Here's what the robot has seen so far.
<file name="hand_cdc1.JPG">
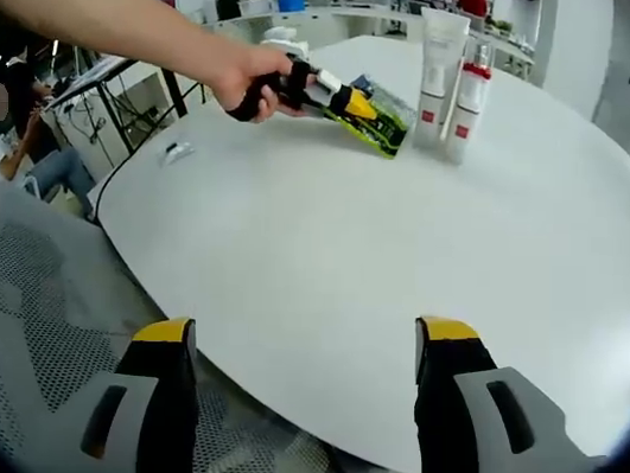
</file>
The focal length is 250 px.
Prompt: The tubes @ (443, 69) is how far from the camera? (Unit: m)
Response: 0.215 meters.

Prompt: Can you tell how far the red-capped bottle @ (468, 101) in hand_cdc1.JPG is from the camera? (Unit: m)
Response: 0.210 meters.

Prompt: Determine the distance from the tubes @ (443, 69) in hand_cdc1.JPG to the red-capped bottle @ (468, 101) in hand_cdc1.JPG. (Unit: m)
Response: 0.049 meters.

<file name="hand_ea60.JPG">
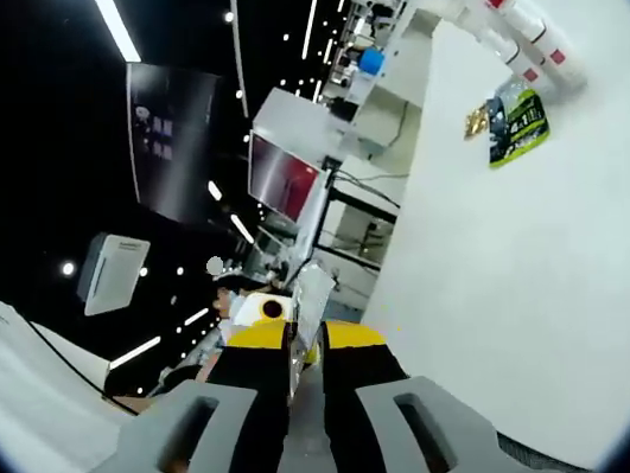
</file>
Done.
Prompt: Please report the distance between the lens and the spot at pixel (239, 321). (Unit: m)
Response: 0.256 meters.

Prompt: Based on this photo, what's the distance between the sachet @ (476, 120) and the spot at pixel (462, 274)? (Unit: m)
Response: 0.268 meters.

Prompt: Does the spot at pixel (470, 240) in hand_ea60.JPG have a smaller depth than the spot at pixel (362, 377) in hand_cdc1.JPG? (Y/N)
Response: N.

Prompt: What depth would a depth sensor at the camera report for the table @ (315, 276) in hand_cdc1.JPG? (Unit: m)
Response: 0.209 meters.

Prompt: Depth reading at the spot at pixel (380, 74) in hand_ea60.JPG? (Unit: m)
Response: 2.393 meters.

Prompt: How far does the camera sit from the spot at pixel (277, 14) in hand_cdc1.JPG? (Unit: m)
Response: 1.944 meters.

